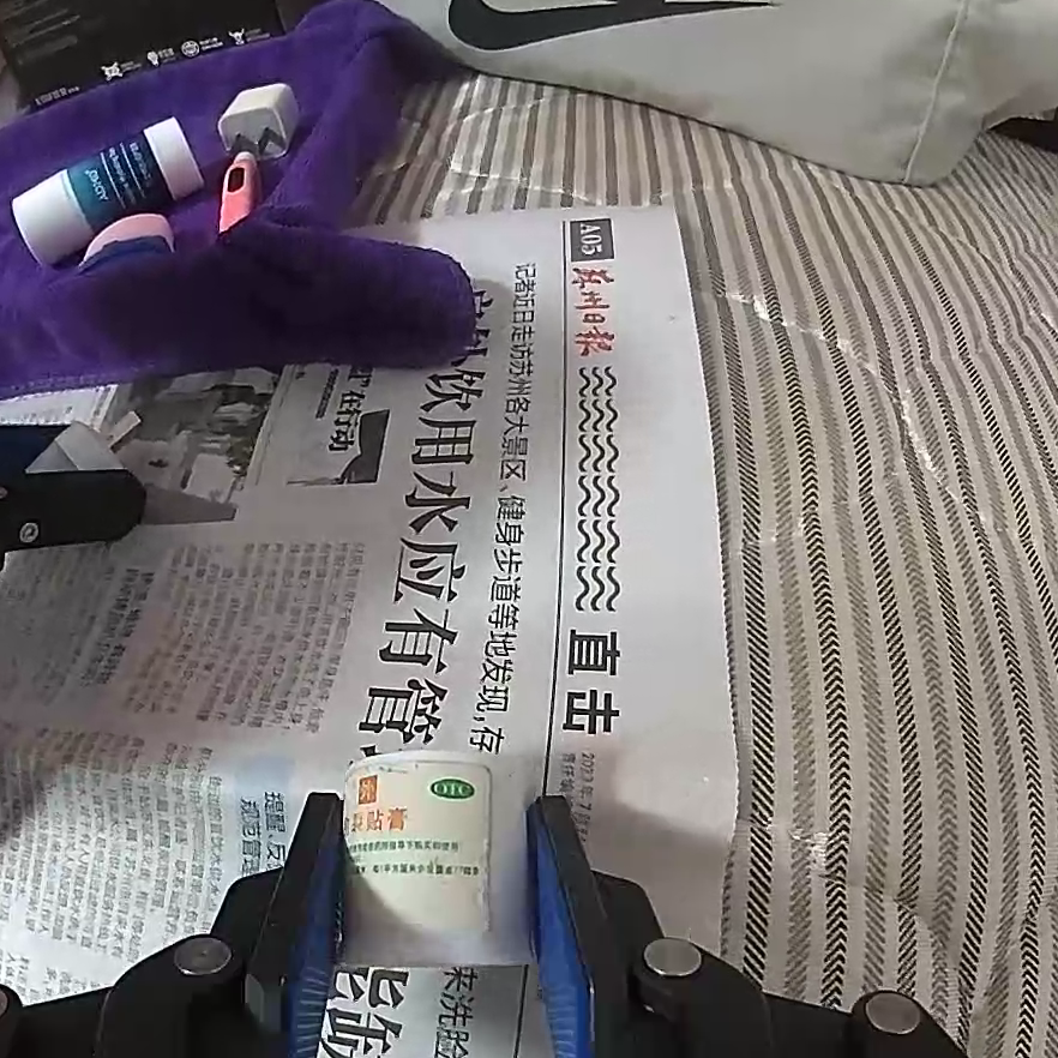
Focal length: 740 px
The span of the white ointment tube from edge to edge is 2.6 centimetres.
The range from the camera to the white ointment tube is 10.1 centimetres.
